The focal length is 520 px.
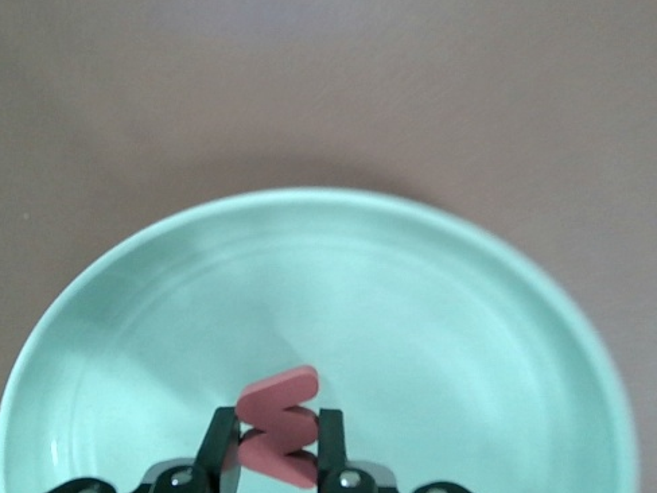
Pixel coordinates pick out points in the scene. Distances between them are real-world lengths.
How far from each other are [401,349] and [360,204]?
0.056 m

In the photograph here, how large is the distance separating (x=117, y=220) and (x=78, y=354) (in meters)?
0.045

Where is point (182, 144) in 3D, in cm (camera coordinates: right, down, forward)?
(-4.7, -3.2, 16.5)

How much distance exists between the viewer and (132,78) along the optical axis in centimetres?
16.1

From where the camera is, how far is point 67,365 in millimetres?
162

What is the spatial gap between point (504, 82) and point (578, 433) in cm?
11.4

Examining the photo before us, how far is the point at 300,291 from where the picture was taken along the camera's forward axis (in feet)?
0.549

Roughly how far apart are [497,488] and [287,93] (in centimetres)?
15.2

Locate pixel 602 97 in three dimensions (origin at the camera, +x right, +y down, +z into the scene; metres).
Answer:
(0.085, -0.046, 0.163)

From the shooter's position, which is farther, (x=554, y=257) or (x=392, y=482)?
(x=554, y=257)

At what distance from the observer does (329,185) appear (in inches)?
6.60

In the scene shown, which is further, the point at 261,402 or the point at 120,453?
the point at 120,453

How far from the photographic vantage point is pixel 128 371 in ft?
0.563

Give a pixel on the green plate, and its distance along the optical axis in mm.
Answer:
[447,318], 169 mm

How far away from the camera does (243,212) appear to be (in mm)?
145

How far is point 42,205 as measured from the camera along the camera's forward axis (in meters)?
0.169

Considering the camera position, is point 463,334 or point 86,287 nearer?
point 86,287

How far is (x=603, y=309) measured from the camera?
17.6 centimetres
